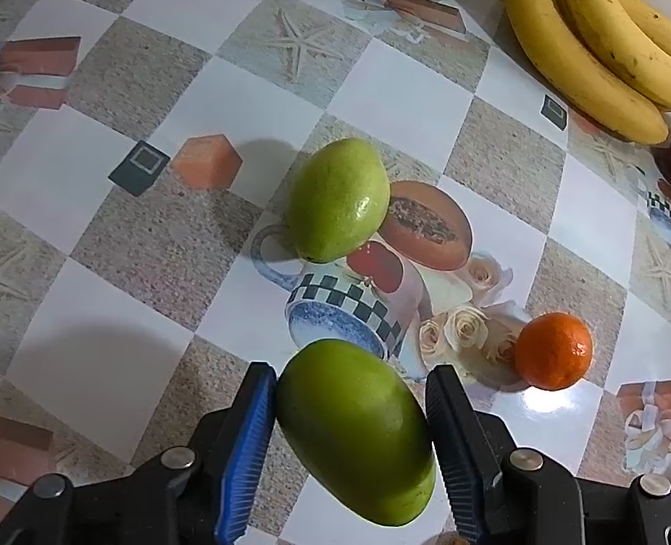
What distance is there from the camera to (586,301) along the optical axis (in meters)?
0.215

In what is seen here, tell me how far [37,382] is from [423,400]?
6.56 inches

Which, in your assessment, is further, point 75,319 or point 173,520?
point 75,319

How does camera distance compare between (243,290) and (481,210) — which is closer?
(243,290)

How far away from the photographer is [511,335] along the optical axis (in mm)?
203

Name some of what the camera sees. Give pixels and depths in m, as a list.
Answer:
- green mango (355, 430): 0.101 m

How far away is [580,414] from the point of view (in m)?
0.200

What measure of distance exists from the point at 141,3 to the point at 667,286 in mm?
372

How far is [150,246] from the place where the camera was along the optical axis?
7.03 inches

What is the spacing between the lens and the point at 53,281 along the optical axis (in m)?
0.165

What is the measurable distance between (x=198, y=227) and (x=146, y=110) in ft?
0.225

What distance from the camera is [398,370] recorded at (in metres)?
0.188

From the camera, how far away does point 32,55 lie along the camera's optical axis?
0.186 metres

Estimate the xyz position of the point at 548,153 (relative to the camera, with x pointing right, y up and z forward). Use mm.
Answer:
(126, 70, 235)

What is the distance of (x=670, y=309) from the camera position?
23.0 centimetres

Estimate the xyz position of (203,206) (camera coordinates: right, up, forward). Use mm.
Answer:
(-58, 29, 188)

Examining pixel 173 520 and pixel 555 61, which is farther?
pixel 555 61

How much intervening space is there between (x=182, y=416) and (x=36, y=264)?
9.3 cm
